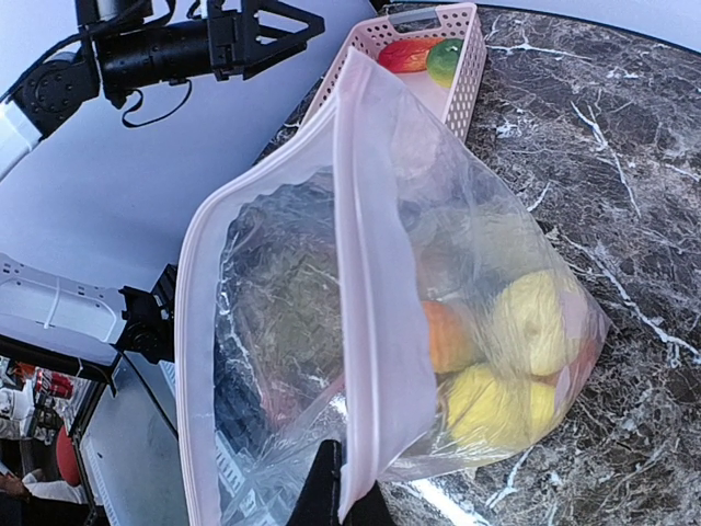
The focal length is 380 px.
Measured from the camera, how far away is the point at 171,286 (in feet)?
2.160

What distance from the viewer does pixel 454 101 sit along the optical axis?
37.6cm

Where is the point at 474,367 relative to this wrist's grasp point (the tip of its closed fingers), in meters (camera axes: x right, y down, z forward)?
(0.056, -0.008, 0.054)

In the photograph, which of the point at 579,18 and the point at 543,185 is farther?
the point at 579,18

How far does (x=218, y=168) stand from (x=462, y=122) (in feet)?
1.492

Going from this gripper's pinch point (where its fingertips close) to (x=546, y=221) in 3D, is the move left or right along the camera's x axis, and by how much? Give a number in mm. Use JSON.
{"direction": "right", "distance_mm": 211}

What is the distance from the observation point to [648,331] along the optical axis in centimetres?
25.4

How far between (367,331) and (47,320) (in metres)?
0.482

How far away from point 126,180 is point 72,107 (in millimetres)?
339

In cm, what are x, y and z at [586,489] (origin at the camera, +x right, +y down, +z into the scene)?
(21.2, 19.4, 23.5)

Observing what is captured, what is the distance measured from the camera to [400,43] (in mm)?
499

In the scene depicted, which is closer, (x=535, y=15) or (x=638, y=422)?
(x=638, y=422)

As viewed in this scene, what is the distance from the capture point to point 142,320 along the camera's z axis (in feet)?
1.480

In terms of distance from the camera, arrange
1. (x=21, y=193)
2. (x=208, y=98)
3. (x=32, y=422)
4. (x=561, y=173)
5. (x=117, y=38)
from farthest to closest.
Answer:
1. (x=32, y=422)
2. (x=208, y=98)
3. (x=21, y=193)
4. (x=561, y=173)
5. (x=117, y=38)

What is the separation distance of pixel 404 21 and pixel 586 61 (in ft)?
0.882

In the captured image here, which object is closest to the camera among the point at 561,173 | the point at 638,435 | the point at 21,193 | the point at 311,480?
the point at 311,480

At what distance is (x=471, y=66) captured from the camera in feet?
1.344

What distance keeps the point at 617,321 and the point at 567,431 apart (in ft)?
0.355

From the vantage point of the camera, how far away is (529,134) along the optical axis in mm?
388

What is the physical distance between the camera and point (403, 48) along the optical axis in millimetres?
493

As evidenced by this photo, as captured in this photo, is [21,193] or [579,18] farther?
[21,193]

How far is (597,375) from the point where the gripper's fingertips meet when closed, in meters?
0.291

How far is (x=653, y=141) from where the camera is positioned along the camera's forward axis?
11.71 inches

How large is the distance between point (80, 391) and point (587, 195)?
1.069m

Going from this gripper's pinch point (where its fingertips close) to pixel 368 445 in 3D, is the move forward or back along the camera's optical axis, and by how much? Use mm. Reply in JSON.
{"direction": "back", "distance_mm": 35}

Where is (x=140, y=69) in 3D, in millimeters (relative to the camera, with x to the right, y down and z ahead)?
(-177, -172, 270)

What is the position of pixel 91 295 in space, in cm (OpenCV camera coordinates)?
(-31.8, 4.0, 40.7)
